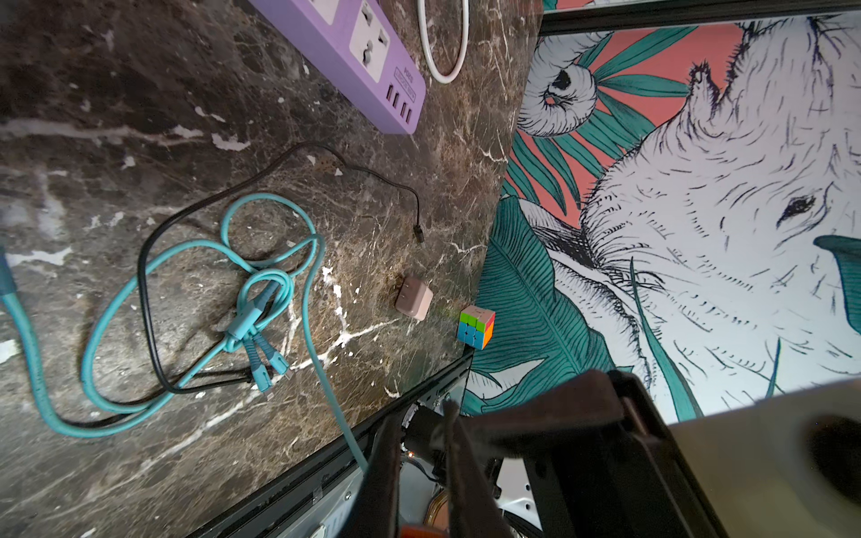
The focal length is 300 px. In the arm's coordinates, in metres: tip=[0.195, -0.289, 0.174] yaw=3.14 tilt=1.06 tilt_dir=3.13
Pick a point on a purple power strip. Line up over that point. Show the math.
Purple power strip: pixel (401, 99)
Where the gripper would land: (167, 291)
Error right in the image ≈ 0.182 m
Error up in the image ≈ 0.085 m
Image right, in the arm's axes = (cos(yaw), sin(yaw)) = (cos(3.14), sin(3.14)) = (-1.000, 0.002)
Image up, in the arm's axes = (-sin(yaw), cos(yaw)) = (-0.002, -1.000)
Move = error right * image right + error up * image up = 0.182 * (-1.000, 0.002) + 0.085 * (-0.002, -1.000) = (-0.182, -0.085) m
Target = tip + move = (0.195, -0.289) + (-0.182, -0.085) = (0.013, -0.374) m
Distance to move = sqrt((-0.182)^2 + (-0.085)^2) = 0.201 m
Lined up to begin with (within 0.02 m)? 0.201 >= 0.02, so no
